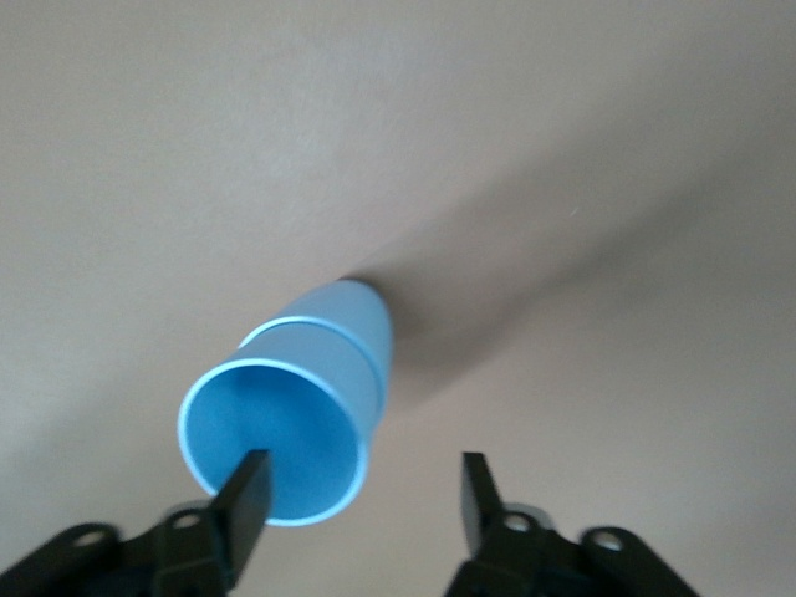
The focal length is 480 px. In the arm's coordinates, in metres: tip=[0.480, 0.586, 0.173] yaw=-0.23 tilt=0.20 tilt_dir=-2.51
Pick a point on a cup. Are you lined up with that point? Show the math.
Cup: at (300, 392)
Going straight down, the gripper lands at: (373, 462)
Error right in the picture ≈ -0.052 m
Error up in the picture ≈ -0.010 m (measured in the arm's xy plane; from this camera angle, the point appears above the landing spot)
Picture right, in the arm's axes = (cos(yaw), sin(yaw)) = (cos(-0.23), sin(-0.23)) = (0.974, -0.228)
Picture up, in the arm's axes = (-sin(yaw), cos(yaw)) = (0.228, 0.974)
Move = error right · picture right + error up · picture up = -0.052 · (0.974, -0.228) + (-0.010) · (0.228, 0.974) = (-0.053, 0.002) m
Target = tip + move = (0.480, 0.586) + (-0.053, 0.002) = (0.427, 0.588) m
Distance to move = √((-0.053)² + 0.002²) = 0.053 m
Lined up (within 0.02 m)? 0.053 ≥ 0.02, so no
